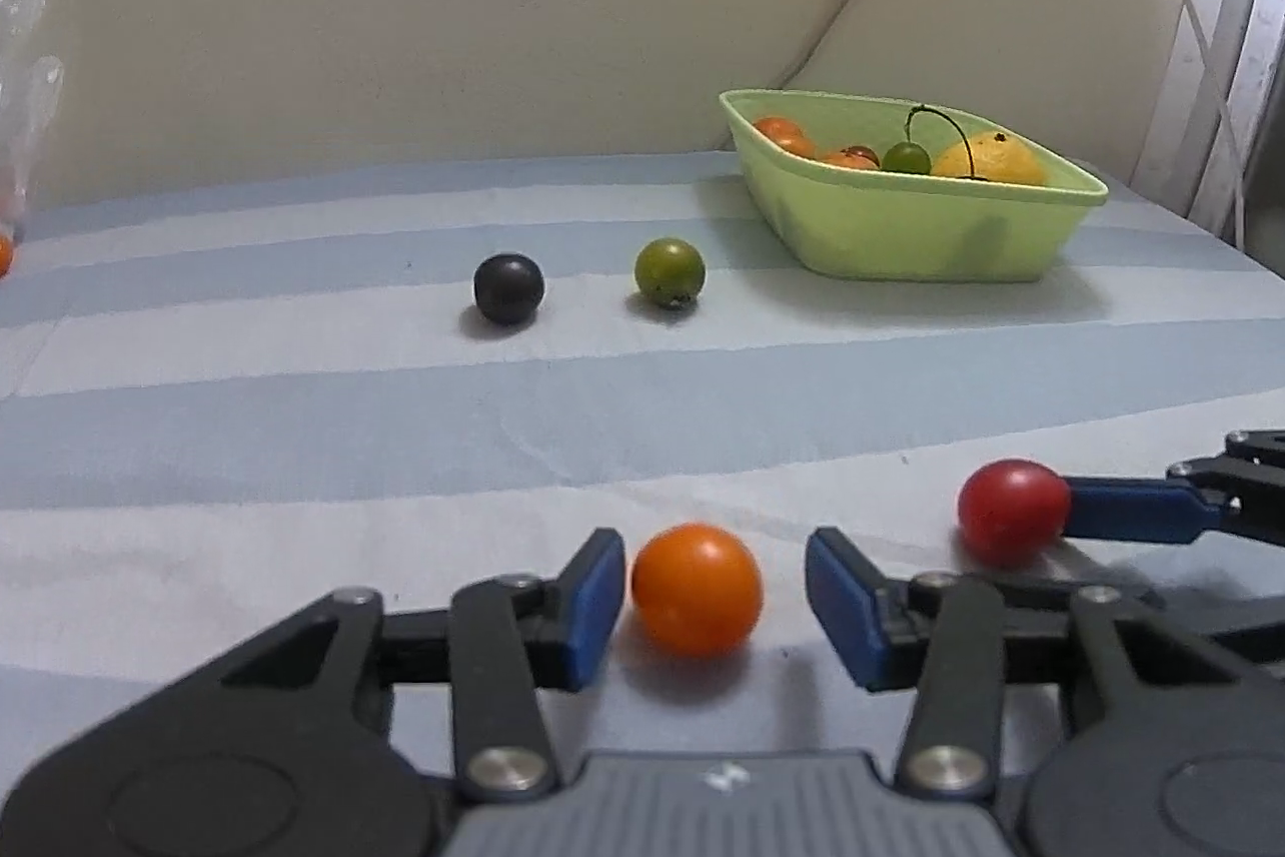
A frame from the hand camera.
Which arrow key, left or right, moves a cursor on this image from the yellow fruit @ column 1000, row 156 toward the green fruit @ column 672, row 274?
left

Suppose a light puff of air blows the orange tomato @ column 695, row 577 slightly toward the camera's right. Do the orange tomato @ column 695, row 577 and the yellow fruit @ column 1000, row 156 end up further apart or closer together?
closer together

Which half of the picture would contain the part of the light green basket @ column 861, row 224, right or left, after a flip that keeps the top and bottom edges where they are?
left

